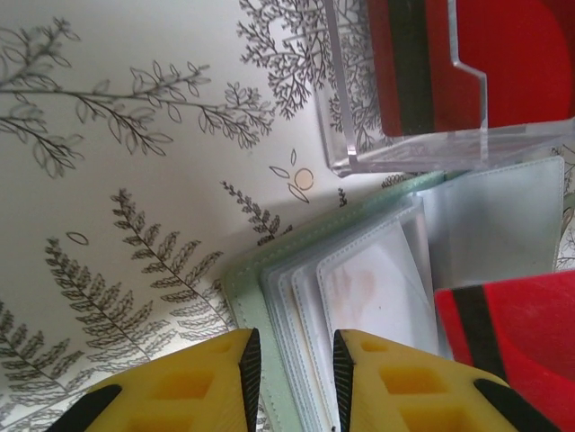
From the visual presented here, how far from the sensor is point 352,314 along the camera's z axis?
0.371ft

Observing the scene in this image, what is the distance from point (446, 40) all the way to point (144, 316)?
116 millimetres

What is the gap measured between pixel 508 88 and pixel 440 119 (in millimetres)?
20

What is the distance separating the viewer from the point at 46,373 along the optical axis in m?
0.090

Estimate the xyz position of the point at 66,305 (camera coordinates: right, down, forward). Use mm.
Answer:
(-58, 23, 90)

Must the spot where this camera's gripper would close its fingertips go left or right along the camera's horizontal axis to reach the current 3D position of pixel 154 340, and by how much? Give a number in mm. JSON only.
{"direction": "left", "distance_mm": 42}

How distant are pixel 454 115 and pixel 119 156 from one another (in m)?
0.096

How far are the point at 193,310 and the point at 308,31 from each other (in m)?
0.094

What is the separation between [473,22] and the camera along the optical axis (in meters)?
0.090

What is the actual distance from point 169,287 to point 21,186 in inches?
1.75

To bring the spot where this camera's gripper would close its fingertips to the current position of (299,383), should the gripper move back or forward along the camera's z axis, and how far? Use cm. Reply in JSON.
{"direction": "forward", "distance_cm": 2.9}

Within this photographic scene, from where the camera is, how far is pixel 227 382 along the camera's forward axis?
2.51 inches

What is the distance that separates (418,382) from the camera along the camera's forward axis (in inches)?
2.72

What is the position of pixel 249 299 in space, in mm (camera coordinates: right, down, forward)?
(-14, 27, 116)

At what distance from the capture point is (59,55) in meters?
0.079

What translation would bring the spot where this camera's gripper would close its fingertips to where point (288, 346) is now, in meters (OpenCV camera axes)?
(-0.002, 0.010, 0.024)

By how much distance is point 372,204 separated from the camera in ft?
0.443

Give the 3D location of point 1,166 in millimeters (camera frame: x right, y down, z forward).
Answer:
(-65, -11, 78)

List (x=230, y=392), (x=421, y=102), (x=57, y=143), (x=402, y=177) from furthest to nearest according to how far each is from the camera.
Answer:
(x=402, y=177) → (x=421, y=102) → (x=57, y=143) → (x=230, y=392)

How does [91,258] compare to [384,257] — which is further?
[384,257]

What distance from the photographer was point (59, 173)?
0.084 meters

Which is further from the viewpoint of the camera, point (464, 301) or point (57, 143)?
point (464, 301)

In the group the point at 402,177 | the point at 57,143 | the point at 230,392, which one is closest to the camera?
the point at 230,392

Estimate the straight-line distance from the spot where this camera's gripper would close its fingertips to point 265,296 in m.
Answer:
0.026

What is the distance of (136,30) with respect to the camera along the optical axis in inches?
3.38

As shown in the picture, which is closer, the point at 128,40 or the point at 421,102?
the point at 128,40

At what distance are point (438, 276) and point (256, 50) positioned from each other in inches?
4.63
